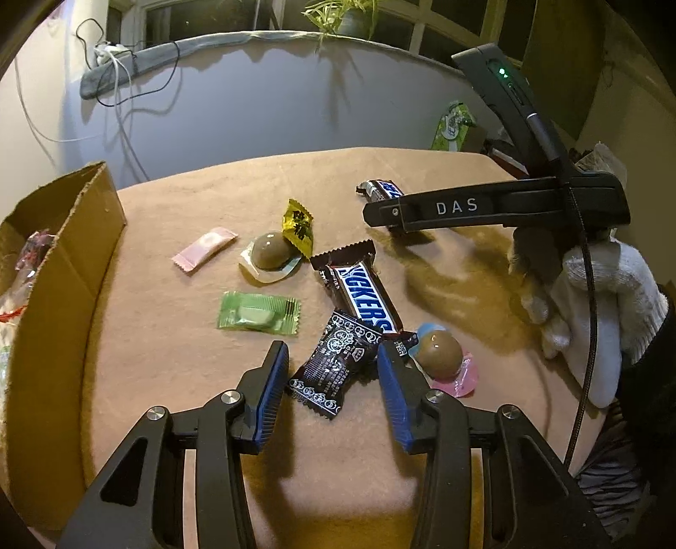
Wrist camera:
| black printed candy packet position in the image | [333, 373] |
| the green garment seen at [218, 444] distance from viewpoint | Not in this picture. |
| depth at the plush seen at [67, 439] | Not visible. |
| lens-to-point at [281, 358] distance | 4 inches. |
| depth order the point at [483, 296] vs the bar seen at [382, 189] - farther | The bar seen at [382, 189]. |
